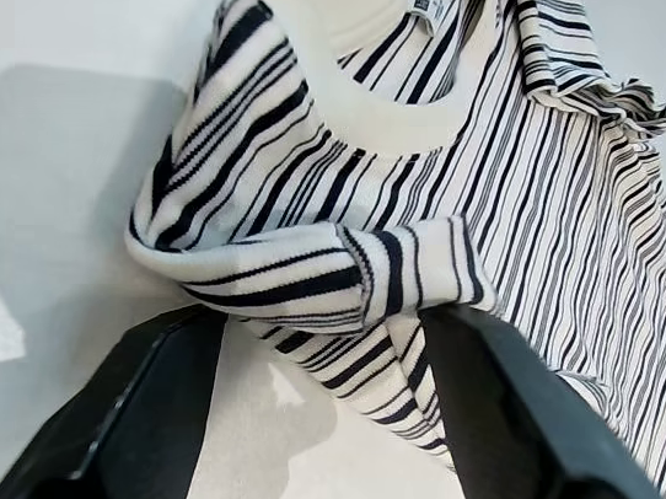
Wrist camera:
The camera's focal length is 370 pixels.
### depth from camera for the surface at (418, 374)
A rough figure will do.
It's roughly 11cm from the lens.

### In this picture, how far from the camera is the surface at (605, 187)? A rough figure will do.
It's 25cm away.

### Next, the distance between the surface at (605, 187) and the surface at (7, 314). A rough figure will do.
Looks like 31cm.

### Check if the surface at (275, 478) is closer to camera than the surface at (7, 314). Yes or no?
No

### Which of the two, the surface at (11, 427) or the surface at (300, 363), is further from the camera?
The surface at (300, 363) is more distant.

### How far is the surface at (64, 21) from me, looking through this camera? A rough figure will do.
It's 9cm away.

